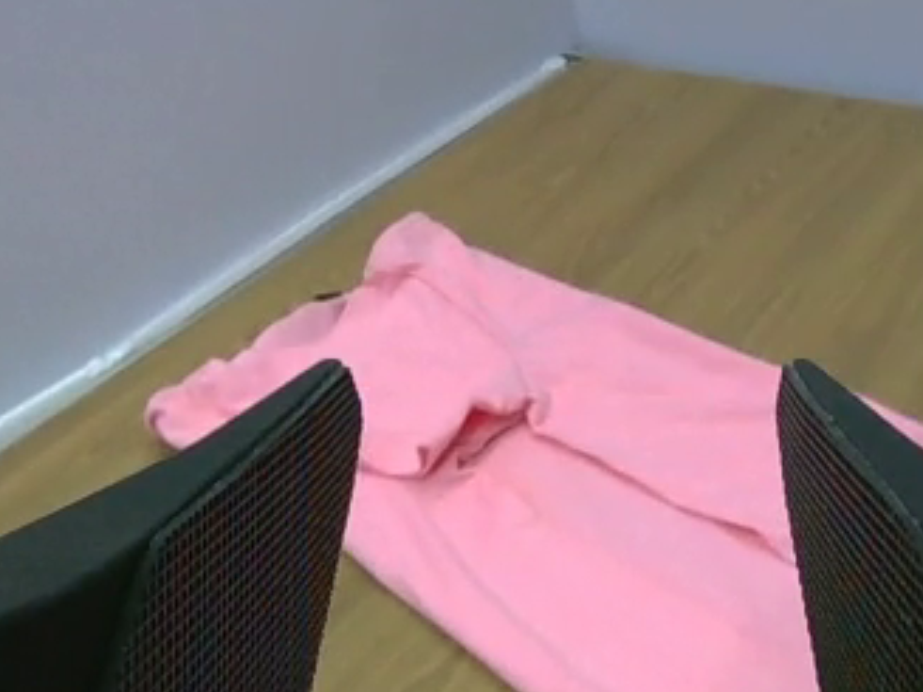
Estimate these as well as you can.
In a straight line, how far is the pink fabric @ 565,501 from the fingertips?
about 447 millimetres
